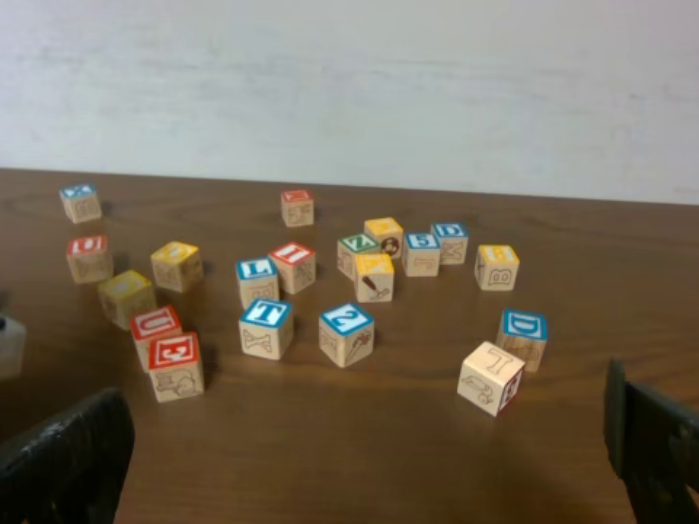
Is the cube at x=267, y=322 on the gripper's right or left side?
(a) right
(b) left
b
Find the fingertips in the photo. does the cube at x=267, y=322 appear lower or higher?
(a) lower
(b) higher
b
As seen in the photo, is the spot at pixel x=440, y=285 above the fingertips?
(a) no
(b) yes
b
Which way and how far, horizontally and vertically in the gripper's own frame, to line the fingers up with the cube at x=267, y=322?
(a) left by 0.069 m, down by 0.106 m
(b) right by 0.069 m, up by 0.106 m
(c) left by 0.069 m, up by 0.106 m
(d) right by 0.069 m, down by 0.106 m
a
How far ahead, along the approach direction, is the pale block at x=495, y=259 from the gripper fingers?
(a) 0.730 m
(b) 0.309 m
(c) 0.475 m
b
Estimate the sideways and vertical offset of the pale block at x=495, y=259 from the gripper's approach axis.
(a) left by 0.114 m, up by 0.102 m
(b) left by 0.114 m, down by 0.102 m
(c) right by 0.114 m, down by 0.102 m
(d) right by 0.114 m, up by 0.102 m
c
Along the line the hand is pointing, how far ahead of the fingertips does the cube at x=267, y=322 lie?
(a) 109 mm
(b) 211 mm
b
